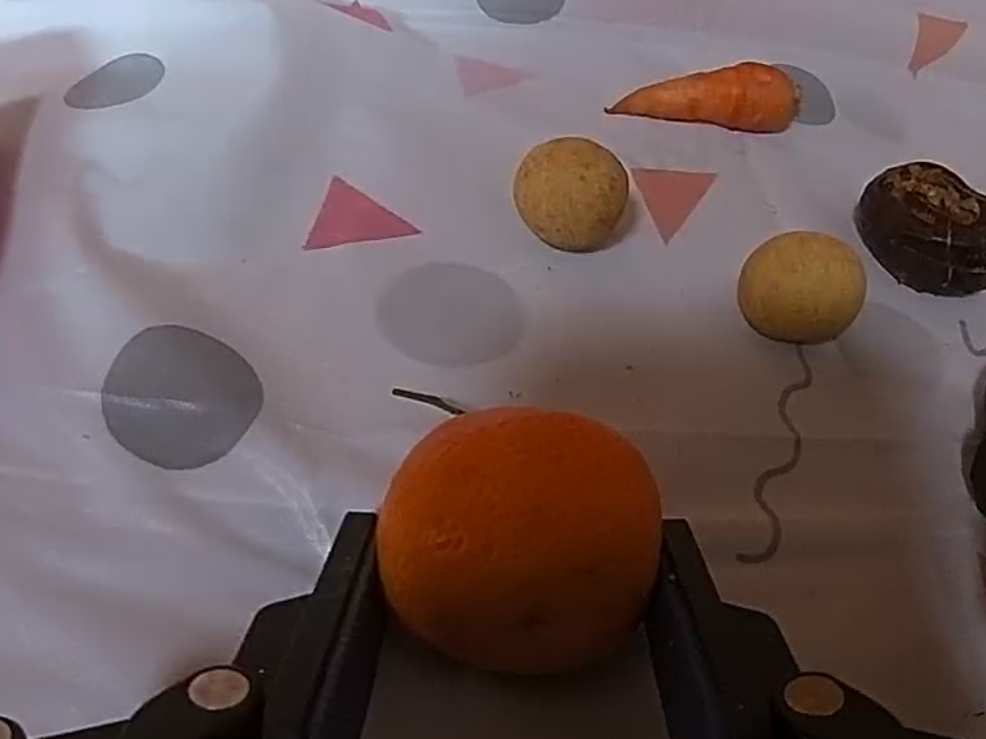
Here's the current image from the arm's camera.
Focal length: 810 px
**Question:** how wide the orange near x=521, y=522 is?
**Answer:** Roughly 1.5 in.

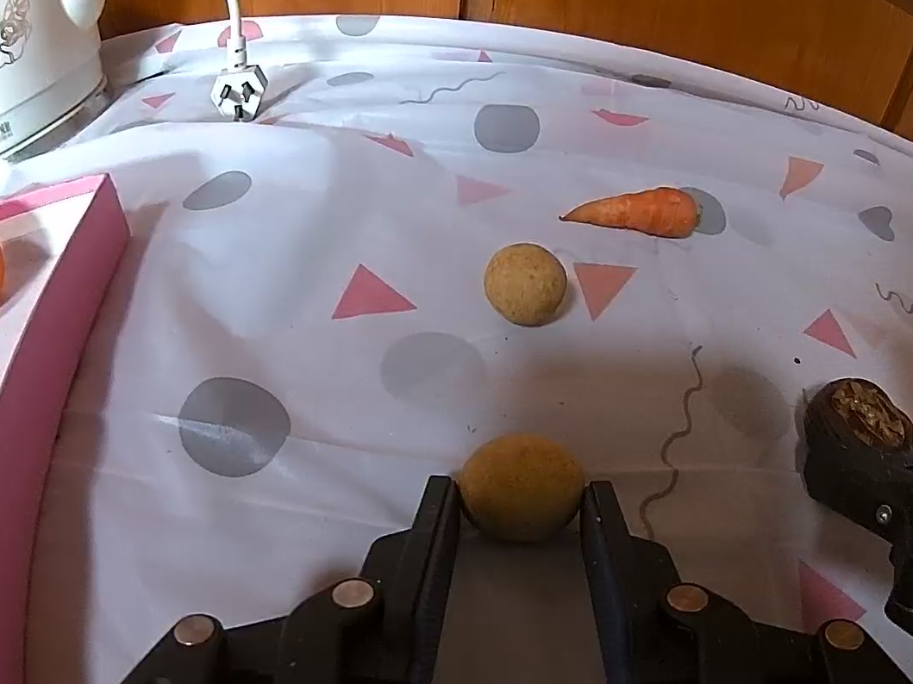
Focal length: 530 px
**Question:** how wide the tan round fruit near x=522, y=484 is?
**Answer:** Roughly 1.0 in.

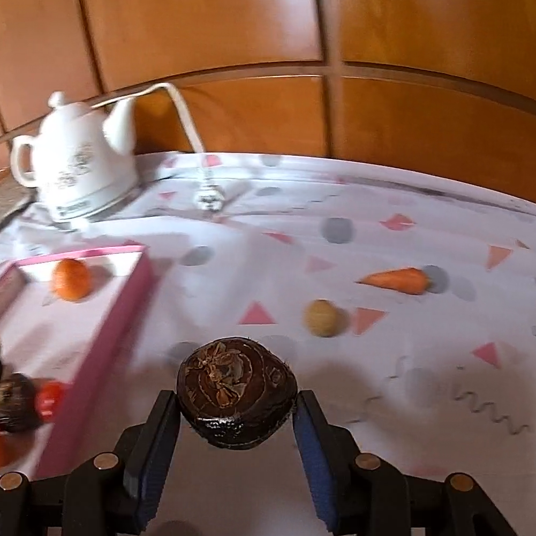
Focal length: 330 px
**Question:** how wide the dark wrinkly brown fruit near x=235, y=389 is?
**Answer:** Roughly 1.6 in.

